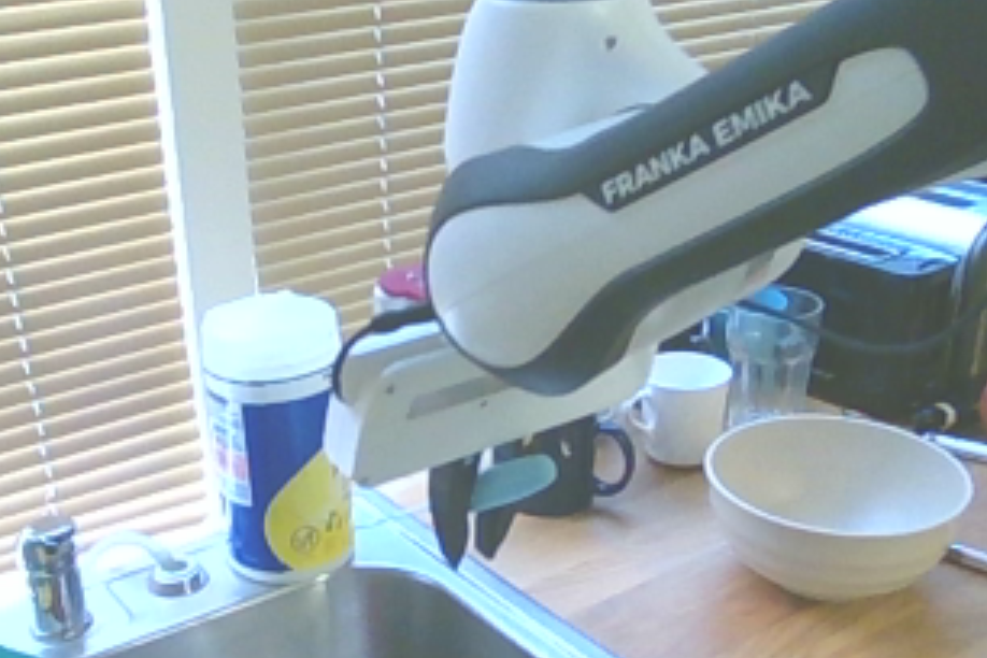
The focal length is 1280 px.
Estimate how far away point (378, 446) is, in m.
0.66
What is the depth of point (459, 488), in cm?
72.5
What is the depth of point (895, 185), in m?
0.40
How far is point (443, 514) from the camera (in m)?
0.75
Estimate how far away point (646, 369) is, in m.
0.73
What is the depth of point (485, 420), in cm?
69.3
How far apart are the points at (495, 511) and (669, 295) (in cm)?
31.3
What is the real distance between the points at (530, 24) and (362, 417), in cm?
20.7
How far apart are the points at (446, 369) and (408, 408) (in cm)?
2.8
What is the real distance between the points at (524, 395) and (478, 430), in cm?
3.2
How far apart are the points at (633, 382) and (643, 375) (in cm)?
0.7
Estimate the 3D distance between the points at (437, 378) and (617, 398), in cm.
13.9
